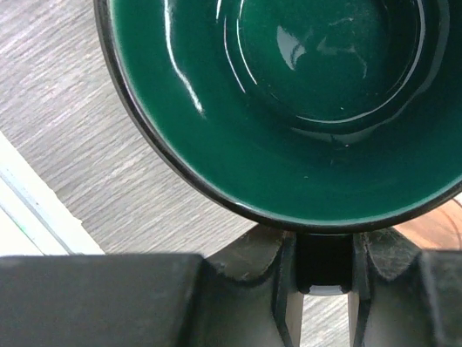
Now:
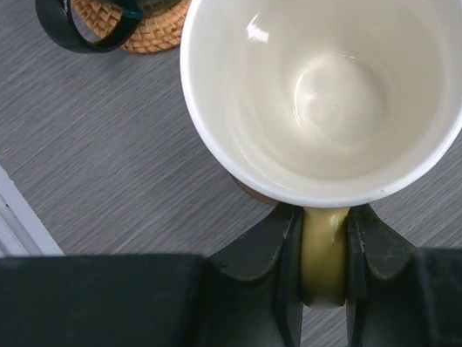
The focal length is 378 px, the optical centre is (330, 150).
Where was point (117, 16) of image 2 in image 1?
hidden
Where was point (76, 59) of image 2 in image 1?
hidden
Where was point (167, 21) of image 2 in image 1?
hidden
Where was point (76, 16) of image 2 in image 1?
hidden
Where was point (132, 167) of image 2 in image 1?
hidden
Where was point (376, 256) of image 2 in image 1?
on the gripper
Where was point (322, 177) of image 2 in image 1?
out of view
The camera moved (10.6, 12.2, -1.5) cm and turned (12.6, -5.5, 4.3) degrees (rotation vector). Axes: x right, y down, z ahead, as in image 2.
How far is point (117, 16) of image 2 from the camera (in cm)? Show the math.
Same point in image 1: hidden, so can't triangulate
Depth by eye ≈ 24.1 cm
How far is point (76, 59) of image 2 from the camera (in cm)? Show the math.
Same point in image 1: hidden, so can't triangulate
Depth by eye ≈ 24.7 cm
